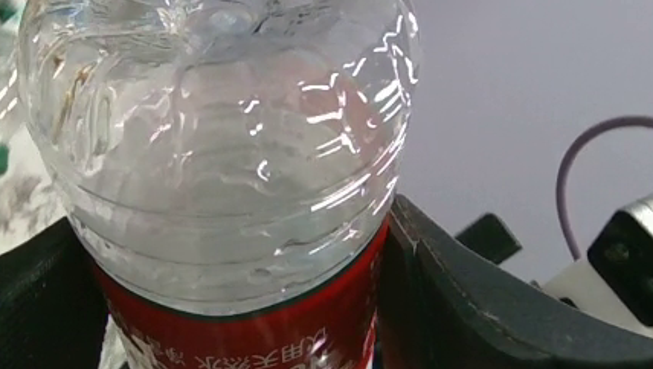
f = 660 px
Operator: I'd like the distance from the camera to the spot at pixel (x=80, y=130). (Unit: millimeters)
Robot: Around 85 millimeters
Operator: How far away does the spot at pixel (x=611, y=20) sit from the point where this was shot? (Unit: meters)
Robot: Around 0.79 meters
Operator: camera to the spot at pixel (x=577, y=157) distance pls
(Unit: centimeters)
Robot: Around 85 centimeters
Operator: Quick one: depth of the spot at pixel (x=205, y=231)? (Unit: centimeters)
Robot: Around 9 centimeters
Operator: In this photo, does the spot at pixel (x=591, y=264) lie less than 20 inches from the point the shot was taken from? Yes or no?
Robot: Yes
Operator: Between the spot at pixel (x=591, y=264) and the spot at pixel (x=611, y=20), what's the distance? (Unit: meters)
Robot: Around 0.58 meters
